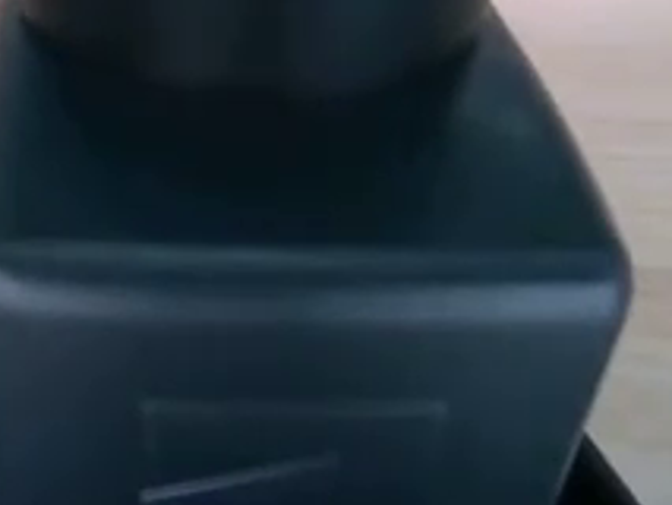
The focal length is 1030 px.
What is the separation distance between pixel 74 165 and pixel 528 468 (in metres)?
0.03

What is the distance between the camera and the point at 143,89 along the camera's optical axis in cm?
6.7

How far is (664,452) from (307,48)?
149 mm

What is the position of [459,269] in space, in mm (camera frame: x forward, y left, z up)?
(60, -6, -1)

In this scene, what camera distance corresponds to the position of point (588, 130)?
0.28 metres

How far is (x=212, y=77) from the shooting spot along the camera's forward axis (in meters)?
0.07

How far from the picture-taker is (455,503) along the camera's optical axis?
68 mm

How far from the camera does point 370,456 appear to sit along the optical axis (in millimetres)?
65

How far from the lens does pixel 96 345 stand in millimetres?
57

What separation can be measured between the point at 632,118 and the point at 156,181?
0.25m

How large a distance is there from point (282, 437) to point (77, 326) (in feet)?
0.05

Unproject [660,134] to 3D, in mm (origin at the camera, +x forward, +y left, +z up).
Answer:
(285, -80, 30)

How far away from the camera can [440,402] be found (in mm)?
63

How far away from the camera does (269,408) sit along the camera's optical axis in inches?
2.42

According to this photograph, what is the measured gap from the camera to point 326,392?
0.202ft

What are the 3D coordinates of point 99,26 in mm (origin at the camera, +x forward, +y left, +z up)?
(66, 16, 15)

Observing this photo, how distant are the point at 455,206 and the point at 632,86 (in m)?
0.26
